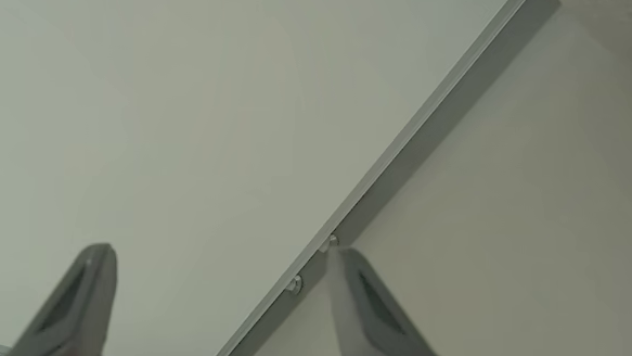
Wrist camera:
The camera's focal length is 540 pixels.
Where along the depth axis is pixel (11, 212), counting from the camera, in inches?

That's 26.2 inches.

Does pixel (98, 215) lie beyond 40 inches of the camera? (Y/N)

N

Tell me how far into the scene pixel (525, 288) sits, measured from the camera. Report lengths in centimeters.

Somewhere near 61.3 centimeters.

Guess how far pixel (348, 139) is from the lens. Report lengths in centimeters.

Approximately 74.7 centimeters.

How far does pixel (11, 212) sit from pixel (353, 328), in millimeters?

712 millimeters

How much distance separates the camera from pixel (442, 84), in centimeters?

Around 73.8 centimeters.

